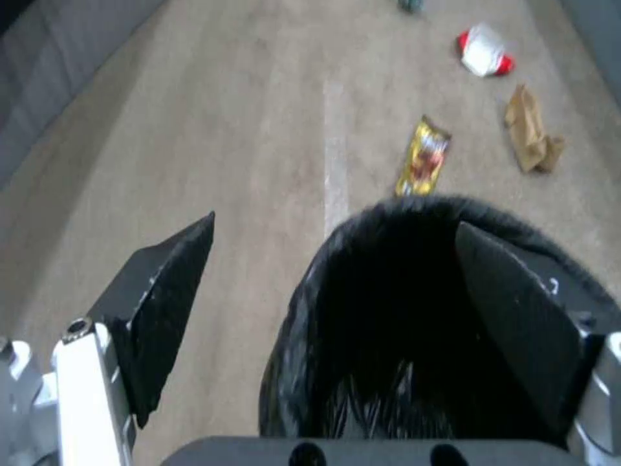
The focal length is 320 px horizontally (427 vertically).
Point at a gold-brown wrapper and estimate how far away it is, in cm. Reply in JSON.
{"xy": [424, 156], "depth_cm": 67.2}
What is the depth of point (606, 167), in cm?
71.8
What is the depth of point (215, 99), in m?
0.711
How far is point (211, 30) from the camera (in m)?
0.829
